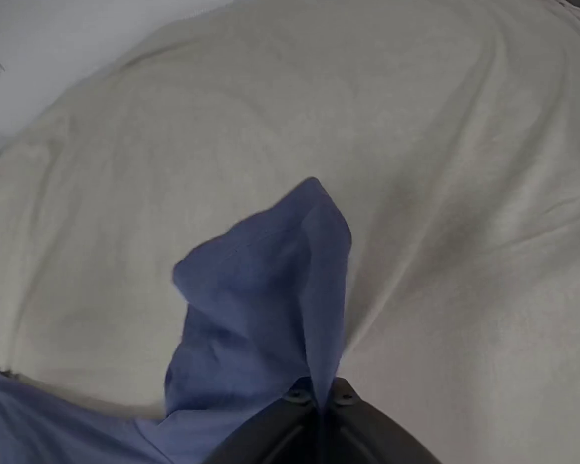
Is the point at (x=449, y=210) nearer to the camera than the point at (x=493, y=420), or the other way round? The point at (x=493, y=420)
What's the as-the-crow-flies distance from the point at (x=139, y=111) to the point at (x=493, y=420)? 0.490 metres
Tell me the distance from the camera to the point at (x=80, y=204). 0.289 metres
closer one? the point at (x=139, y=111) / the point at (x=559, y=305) The point at (x=559, y=305)
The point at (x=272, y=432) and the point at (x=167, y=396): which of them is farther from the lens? The point at (x=167, y=396)
